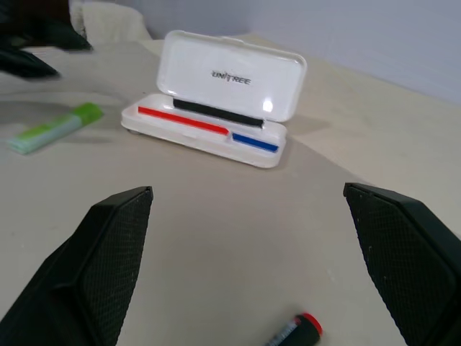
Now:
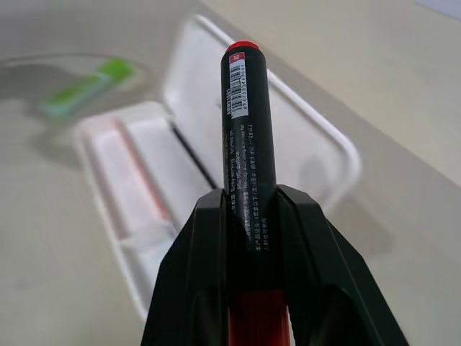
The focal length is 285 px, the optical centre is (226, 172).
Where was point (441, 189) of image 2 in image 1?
hidden
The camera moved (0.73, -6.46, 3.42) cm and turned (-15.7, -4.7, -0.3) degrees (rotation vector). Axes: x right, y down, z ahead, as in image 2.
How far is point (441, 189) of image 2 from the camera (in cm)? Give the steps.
Same point in image 1: hidden, so can't triangulate
Depth ~ 26.2 cm
